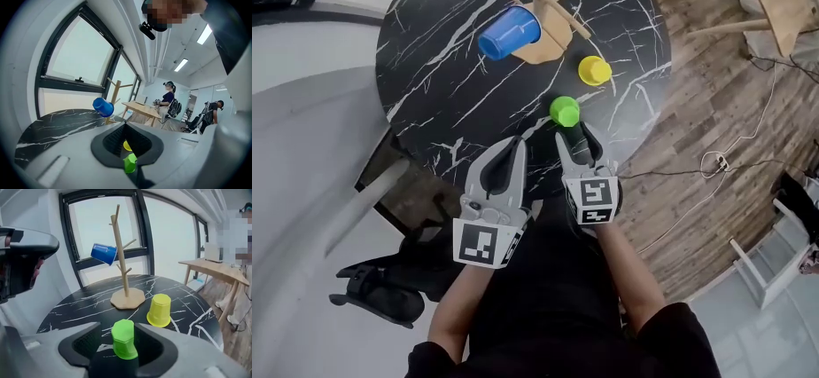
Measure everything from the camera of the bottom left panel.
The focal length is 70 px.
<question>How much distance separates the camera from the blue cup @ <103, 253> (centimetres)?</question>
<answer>About 22.1 centimetres from the camera.</answer>
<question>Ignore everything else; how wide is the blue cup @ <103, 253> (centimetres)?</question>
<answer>Something like 5.5 centimetres.</answer>
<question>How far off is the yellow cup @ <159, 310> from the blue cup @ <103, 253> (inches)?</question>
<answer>My estimate is 9.1 inches.</answer>
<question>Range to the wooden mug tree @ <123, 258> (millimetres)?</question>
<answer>The depth is 260 millimetres.</answer>
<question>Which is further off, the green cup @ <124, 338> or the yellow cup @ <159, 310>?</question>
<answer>My answer is the yellow cup.</answer>
